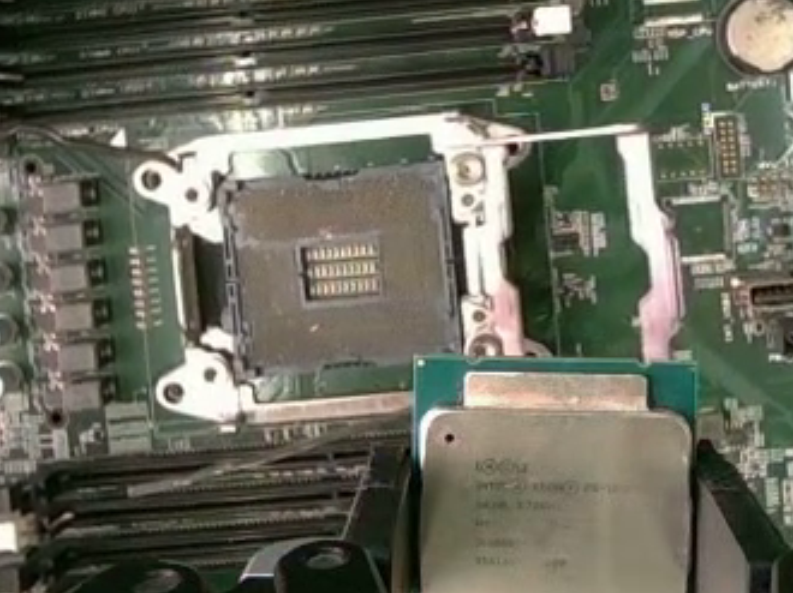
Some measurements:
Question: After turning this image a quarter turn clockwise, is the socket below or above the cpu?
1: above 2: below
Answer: 1

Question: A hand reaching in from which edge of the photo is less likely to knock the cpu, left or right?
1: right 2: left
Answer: 2

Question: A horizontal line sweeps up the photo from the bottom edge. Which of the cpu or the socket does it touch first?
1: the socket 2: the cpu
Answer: 2

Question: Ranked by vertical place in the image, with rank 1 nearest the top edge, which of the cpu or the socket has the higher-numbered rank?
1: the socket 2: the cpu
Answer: 2

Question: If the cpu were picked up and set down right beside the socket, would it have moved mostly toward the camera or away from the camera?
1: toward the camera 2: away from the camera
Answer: 2

